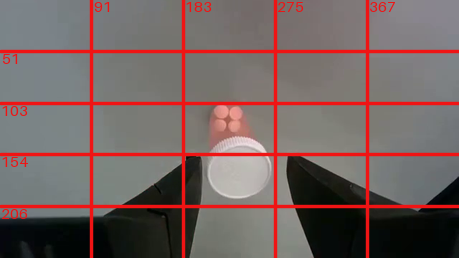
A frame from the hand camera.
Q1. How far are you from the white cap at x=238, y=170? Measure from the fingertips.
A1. 17 millimeters

